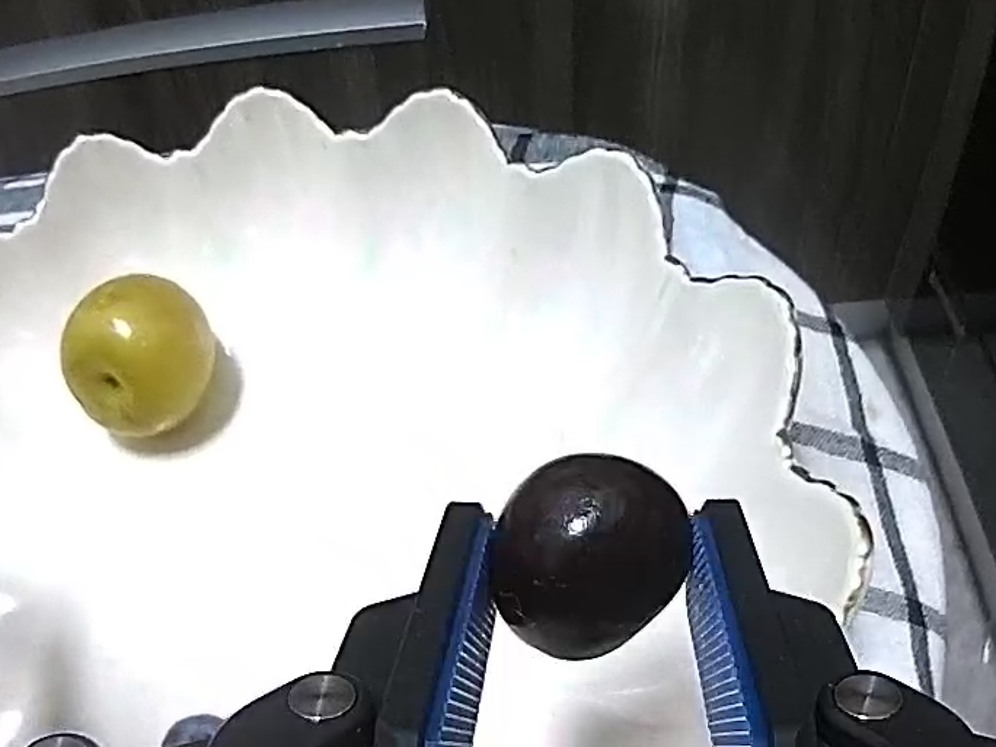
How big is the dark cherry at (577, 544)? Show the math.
Physical size ≈ 2.4 cm
Opposite edges: (519, 486), (651, 618)
Size in the image = √((651 - 519)² + (618 - 486)²) = 187 px
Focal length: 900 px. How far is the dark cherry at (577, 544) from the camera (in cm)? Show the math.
Depth = focal length · physical size / size in the image = 900 · 2.4 / 187 = 11.6 cm
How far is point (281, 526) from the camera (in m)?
0.238
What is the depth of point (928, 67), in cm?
64.4
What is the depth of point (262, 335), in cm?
27.6
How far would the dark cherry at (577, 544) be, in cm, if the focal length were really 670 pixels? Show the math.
Depth = focal length · physical size / size in the image = 670 · 2.4 / 187 = 8.6 cm
